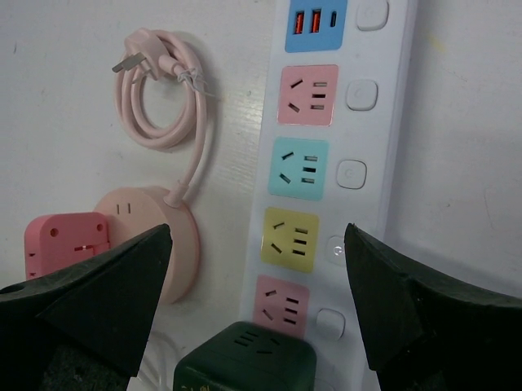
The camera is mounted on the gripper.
Scrolling through this picture from its lower end, which of the power strip or the dark green cube adapter do you come across first?
Answer:
the dark green cube adapter
Would a rightward sideways sweep of the gripper, in the camera's view, be the direction that could clip the power strip?
Answer:
yes
To tow the dark green cube adapter farther from the power strip, which way should the robot drag it, left or right?
Answer:
left
